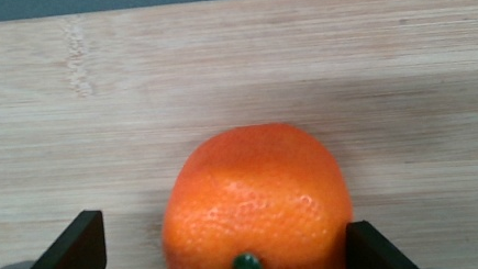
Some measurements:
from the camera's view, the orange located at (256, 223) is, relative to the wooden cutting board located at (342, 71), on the left.
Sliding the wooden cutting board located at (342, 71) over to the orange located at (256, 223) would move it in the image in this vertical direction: down.
